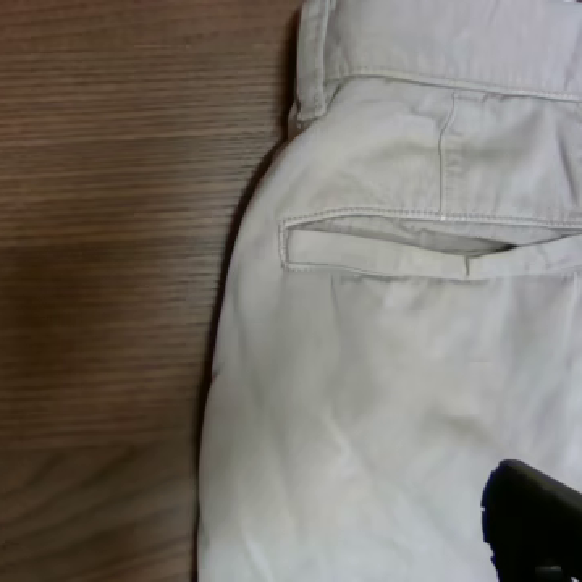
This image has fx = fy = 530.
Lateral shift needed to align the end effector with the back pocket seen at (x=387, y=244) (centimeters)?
6.2 cm right

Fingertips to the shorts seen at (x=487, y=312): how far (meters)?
0.174 m

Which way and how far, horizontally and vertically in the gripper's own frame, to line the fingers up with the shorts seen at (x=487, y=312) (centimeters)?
10.9 cm right, 3.6 cm down

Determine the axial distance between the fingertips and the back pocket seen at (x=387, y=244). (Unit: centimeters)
13.5 cm

